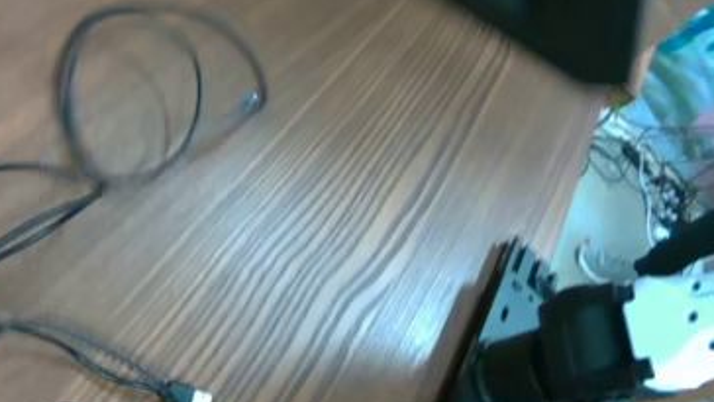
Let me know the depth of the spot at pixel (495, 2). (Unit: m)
0.103 metres.
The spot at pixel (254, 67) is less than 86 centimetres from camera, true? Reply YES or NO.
YES.
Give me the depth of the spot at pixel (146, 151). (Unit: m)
0.445 metres.
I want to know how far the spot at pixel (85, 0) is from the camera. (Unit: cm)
46.7 centimetres.
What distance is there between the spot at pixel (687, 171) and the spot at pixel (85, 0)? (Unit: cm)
253.7 centimetres.
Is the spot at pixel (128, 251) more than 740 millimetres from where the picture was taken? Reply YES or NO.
NO.
